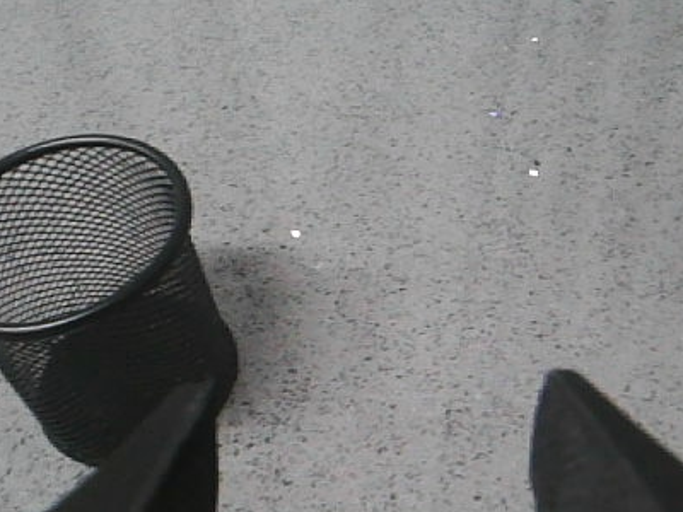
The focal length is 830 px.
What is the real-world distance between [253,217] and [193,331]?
0.369ft

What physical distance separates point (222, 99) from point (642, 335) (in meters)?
0.264

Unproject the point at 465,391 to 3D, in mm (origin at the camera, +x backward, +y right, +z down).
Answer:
(-334, 49, 54)

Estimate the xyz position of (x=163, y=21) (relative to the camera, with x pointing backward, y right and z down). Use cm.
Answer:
(-53.7, -11.4, -15.1)

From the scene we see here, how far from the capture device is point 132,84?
49.6cm

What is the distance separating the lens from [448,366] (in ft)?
1.125

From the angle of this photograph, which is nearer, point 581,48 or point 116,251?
point 116,251

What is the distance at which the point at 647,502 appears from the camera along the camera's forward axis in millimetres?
79

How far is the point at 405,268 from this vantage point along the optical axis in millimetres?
380

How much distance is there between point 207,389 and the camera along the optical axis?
4.32 inches

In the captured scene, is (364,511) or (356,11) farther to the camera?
(356,11)

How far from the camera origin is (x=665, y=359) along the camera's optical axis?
0.331m

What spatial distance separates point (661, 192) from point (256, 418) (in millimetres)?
214

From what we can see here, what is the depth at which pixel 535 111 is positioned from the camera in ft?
1.435

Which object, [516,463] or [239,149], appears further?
[239,149]

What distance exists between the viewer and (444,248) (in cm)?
38.4

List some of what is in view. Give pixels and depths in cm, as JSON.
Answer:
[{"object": "bucket", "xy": [74, 282], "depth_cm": 35.5}]

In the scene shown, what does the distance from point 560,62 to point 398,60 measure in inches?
3.64
